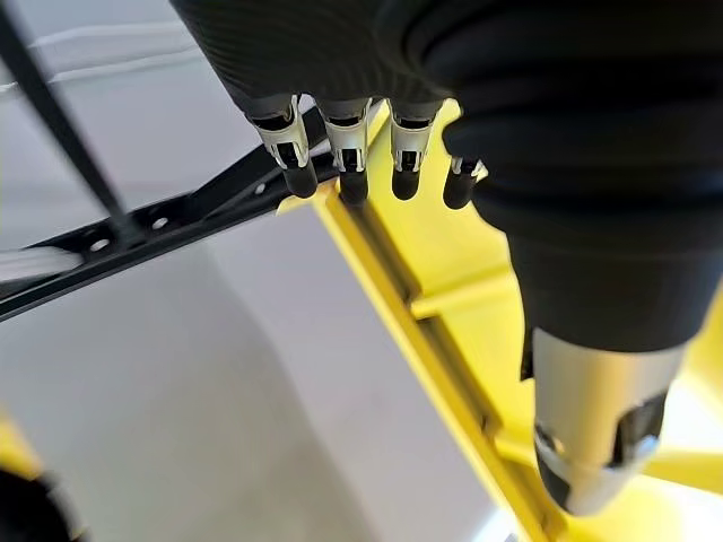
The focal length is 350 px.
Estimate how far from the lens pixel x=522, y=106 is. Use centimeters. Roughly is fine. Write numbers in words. Five centimetres
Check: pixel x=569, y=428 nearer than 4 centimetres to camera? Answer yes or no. No
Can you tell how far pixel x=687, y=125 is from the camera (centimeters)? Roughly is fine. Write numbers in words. Four centimetres
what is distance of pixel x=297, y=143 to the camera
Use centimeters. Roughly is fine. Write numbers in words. Fifteen centimetres
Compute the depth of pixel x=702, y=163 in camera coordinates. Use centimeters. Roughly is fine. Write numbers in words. Four centimetres
